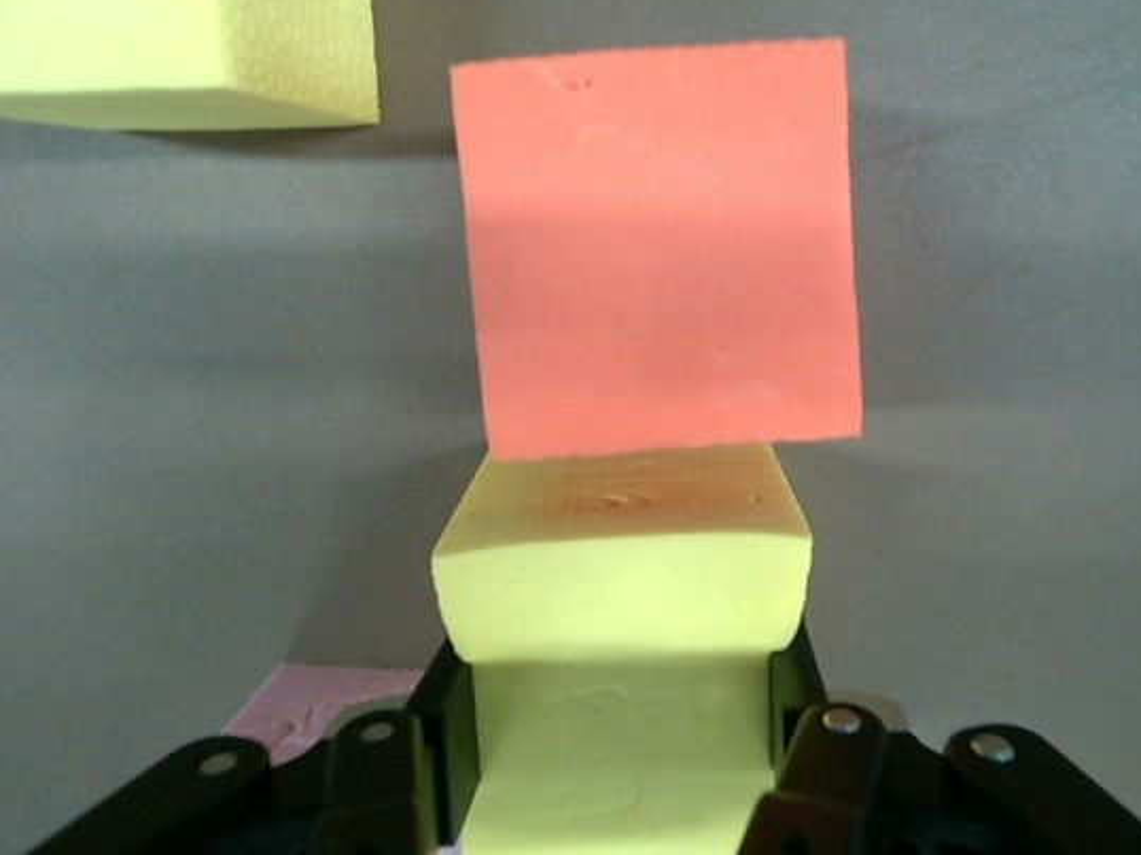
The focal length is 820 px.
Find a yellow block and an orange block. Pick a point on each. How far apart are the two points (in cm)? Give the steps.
Yellow block: pixel (647, 556), depth ≈ 12.7 cm
Orange block: pixel (658, 192), depth ≈ 12.3 cm
Gap across the image ≈ 5.6 cm
Depth gap = 12.7 - 12.3 = 0.4 cm
Straight-line distance = sqrt(gap across the image^2 + depth gap^2) = sqrt(5.6^2 + 0.4^2) = 5.6 cm
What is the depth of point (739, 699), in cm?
13.3
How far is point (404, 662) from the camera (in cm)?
19.8
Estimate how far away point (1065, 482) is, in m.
0.190
